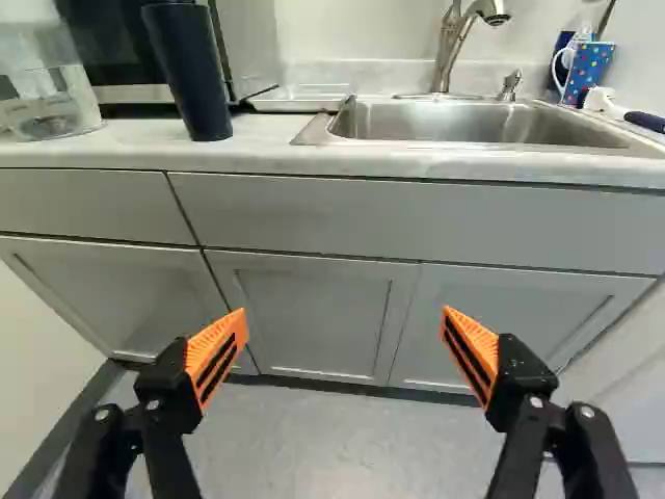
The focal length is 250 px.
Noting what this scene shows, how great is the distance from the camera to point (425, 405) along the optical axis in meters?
0.91

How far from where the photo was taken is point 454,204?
0.41 meters

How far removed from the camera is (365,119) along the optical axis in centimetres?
73.6

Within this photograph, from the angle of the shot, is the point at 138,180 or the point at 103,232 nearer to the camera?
the point at 138,180

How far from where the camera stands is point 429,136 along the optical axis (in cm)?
74.9

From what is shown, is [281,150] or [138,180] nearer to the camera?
[281,150]

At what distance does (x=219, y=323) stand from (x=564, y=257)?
1.865 feet

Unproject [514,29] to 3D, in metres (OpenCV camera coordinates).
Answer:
(0.502, -0.672, 0.696)

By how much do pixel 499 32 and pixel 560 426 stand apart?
1021 millimetres

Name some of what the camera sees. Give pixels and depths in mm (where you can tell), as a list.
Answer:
- tall dark cup (190, 72): 350 mm
- counter (135, 150): 399 mm
- blue patterned cup (590, 72): 604 mm
- shallow tray (301, 98)

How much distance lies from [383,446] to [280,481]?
0.34 metres

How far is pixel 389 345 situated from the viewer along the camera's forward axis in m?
0.66

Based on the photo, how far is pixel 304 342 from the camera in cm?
69.4

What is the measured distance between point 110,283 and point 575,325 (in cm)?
110.2

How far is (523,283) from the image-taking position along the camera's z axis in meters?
0.49

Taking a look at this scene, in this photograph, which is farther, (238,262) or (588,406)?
(238,262)

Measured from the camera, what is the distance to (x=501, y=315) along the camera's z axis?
21.86 inches

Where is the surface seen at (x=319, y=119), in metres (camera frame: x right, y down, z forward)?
(-0.048, -0.303, 0.531)
